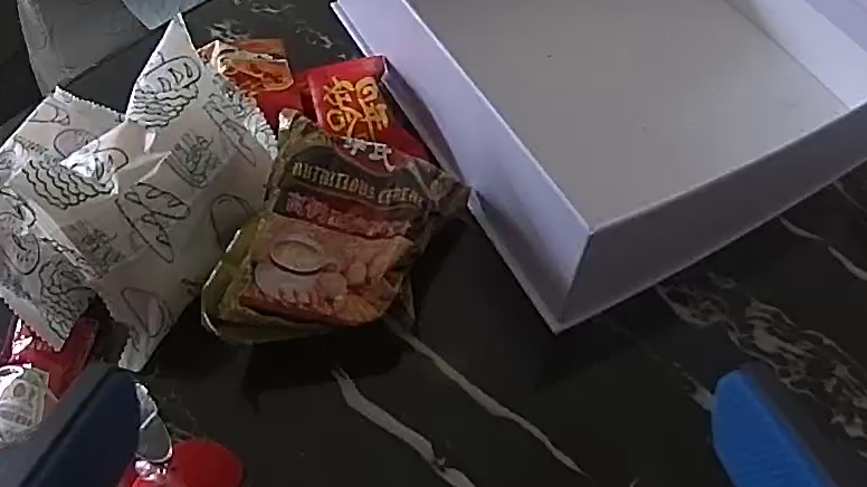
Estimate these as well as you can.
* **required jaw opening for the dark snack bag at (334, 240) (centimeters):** 5
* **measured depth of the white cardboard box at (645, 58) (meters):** 0.35
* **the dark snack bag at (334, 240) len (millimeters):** 76
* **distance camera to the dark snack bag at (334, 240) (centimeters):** 23
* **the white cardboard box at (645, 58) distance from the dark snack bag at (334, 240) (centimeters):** 20
